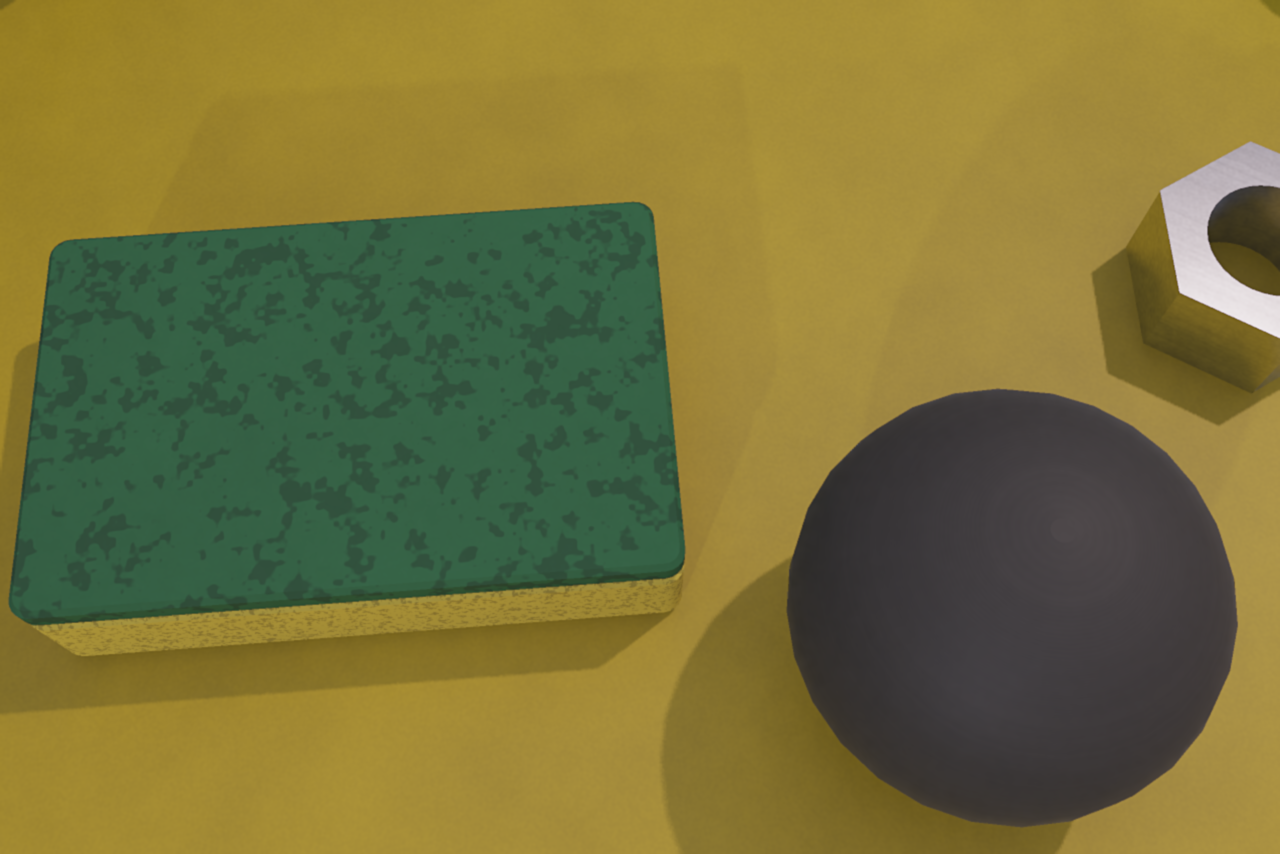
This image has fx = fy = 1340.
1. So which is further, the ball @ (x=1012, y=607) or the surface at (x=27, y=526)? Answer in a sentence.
Of the two, the ball @ (x=1012, y=607) and the surface at (x=27, y=526), the farther is the surface at (x=27, y=526).
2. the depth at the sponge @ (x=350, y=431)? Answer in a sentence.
Relative to the camera, the sponge @ (x=350, y=431) sits at a depth of 9.0 inches.
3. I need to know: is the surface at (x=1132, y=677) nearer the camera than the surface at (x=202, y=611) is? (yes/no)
Yes.
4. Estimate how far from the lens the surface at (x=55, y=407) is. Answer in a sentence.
In camera coordinates, the surface at (x=55, y=407) has a depth of 9.1 inches.
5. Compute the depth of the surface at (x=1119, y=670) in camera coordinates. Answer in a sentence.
The estimated depth of the surface at (x=1119, y=670) from the camera is 7.0 inches.
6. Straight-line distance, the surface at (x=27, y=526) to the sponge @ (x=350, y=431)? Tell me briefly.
The surface at (x=27, y=526) and the sponge @ (x=350, y=431) are 2.2 inches apart.
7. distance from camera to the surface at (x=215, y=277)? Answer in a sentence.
Relative to the camera, the surface at (x=215, y=277) sits at a depth of 9.5 inches.
